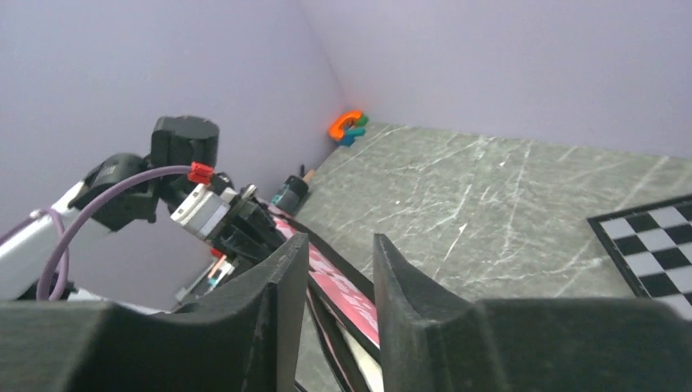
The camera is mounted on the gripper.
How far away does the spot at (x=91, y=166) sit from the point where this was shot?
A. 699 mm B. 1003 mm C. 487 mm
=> A
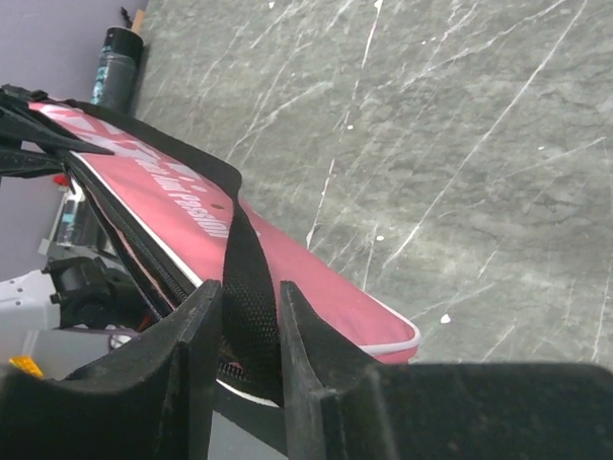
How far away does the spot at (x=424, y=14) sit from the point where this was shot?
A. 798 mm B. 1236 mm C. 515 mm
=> C
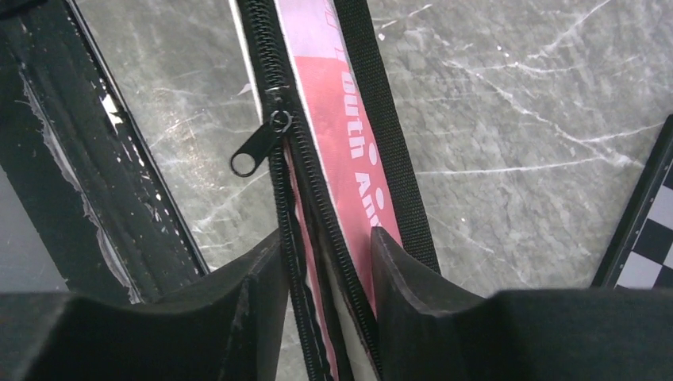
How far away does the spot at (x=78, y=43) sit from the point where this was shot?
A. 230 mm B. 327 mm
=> B
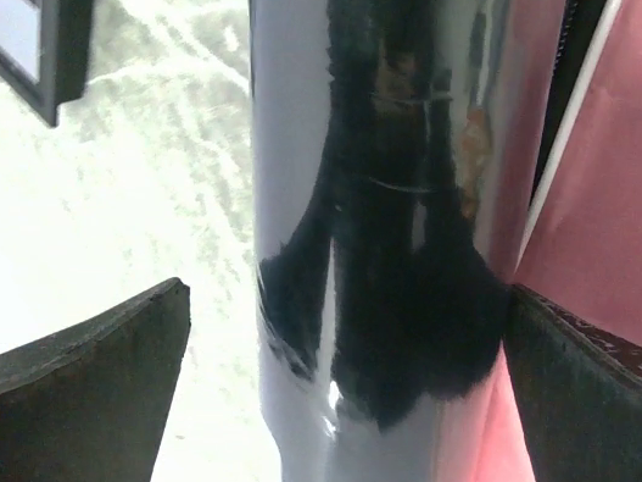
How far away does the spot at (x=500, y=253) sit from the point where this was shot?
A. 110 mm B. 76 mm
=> A
